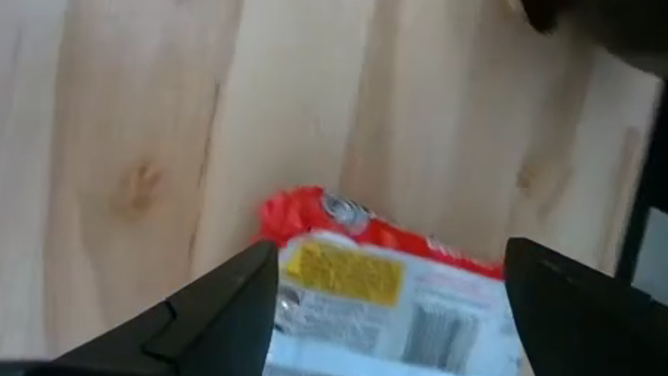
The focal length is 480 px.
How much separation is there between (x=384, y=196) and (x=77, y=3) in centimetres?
11.0

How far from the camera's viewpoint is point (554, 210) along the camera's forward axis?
0.738ft

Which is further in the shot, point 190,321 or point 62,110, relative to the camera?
point 62,110

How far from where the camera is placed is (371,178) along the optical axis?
170mm

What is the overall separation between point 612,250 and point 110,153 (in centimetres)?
25.2

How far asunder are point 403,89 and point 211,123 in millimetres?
69

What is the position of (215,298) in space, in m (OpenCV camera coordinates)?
(-0.019, 0.017, 0.077)

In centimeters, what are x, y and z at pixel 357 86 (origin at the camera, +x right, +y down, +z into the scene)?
(0.8, -3.4, 15.9)

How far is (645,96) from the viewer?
0.797ft

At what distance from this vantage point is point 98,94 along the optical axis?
124 mm

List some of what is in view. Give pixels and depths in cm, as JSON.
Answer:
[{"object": "packet", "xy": [382, 333], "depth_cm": 14.2}]

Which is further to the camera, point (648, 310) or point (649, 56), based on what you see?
point (649, 56)

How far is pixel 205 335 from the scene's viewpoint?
6.7 centimetres

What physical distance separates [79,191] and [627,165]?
0.25 metres

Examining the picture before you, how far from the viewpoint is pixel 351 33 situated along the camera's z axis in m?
0.15

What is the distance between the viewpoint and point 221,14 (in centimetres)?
13.4

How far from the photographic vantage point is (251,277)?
86 millimetres

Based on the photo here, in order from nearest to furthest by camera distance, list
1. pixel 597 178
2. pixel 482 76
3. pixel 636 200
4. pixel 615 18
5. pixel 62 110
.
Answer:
1. pixel 62 110
2. pixel 615 18
3. pixel 482 76
4. pixel 597 178
5. pixel 636 200
